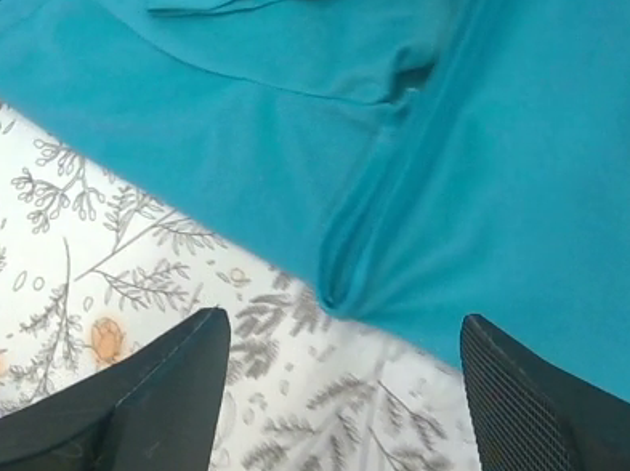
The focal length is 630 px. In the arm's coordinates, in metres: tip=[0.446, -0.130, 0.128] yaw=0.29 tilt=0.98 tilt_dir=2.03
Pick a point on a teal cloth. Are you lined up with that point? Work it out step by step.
Teal cloth: pixel (622, 169)
Spot straight below the gripper: (407, 316)
Error right in the picture ≈ 0.082 m
Error up in the picture ≈ 0.058 m
Picture right, in the arm's axes = (cos(yaw), sin(yaw)) = (cos(0.29), sin(0.29)) = (0.958, 0.286)
Picture up, in the arm's axes = (-sin(yaw), cos(yaw)) = (-0.286, 0.958)
Move = error right × picture right + error up × picture up = 0.082 × (0.958, 0.286) + 0.058 × (-0.286, 0.958) = (0.062, 0.079) m
Target = tip + move = (0.446, -0.130) + (0.062, 0.079) = (0.508, -0.051) m
Distance to move = √(0.062² + 0.079²) = 0.100 m
Lined up (within 0.02 m)? 0.100 ≥ 0.02, so no
